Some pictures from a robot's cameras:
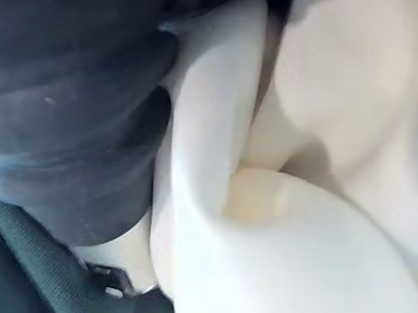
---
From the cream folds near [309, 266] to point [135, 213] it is 40 mm.
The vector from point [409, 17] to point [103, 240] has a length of 84 mm.
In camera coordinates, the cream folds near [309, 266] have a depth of 65 mm.
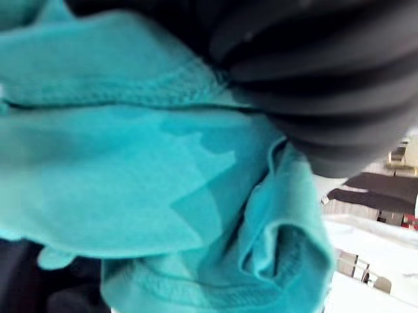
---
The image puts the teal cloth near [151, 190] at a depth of 73 mm.
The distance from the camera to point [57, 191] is 69 mm.
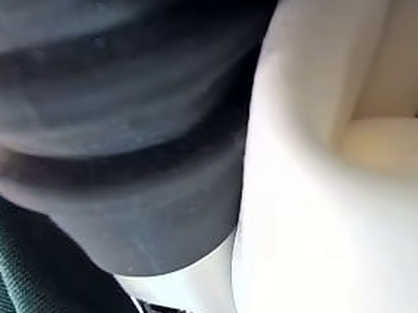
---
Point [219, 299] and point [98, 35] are 53 mm apart.
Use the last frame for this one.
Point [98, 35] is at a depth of 57 mm.
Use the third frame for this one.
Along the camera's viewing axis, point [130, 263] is 81 mm out.
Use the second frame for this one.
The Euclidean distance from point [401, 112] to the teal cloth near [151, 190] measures 84 mm.
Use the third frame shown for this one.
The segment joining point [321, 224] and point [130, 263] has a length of 36 mm.
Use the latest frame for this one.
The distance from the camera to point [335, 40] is 58 mm.
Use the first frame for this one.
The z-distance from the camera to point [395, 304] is 68 mm.
